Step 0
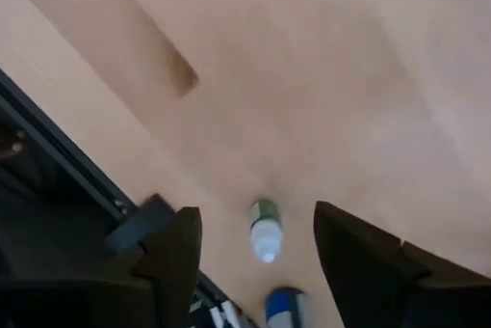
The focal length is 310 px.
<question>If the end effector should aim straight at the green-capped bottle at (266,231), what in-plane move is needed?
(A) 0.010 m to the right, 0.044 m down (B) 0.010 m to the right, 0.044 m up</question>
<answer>(A)</answer>
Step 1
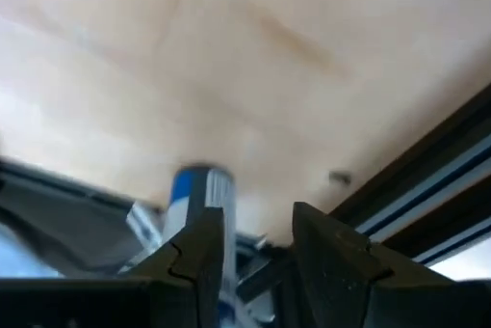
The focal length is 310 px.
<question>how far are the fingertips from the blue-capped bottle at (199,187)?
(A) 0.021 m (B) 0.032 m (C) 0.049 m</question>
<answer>(C)</answer>
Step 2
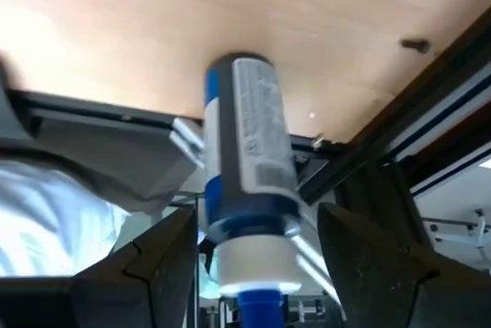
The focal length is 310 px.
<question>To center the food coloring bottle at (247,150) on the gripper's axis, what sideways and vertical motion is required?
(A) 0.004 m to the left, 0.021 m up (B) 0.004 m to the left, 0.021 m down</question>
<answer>(A)</answer>
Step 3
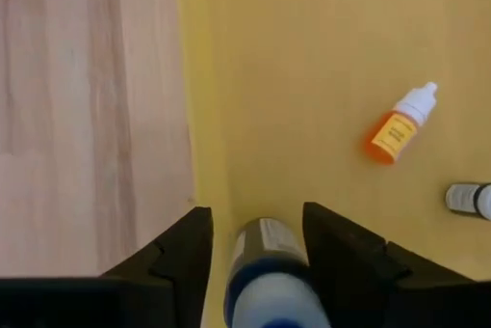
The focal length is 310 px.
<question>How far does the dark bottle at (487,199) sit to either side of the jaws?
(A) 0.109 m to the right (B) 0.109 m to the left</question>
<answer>(A)</answer>
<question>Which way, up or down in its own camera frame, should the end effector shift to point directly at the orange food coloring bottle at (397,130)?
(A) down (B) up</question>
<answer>(B)</answer>
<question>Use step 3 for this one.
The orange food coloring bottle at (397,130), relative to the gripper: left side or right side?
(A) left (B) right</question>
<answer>(B)</answer>
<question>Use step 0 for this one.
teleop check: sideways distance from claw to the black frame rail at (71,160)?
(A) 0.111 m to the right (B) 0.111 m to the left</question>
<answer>(B)</answer>
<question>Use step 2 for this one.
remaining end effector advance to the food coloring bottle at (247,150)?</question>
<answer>0.007 m</answer>
